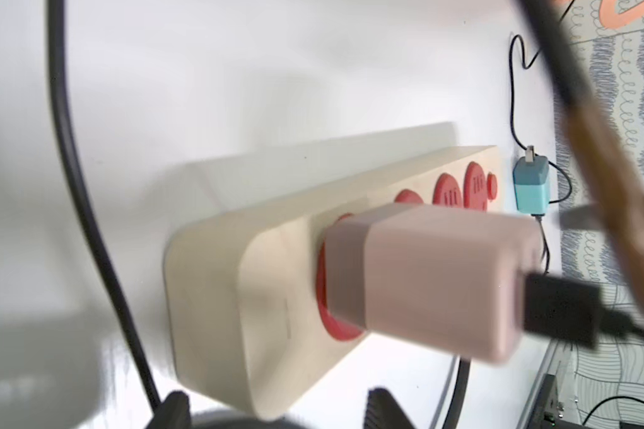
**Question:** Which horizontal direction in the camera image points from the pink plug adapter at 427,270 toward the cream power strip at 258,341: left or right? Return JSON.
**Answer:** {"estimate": "left"}

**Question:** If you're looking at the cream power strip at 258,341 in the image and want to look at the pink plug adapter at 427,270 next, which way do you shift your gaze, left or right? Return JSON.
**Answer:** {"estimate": "right"}

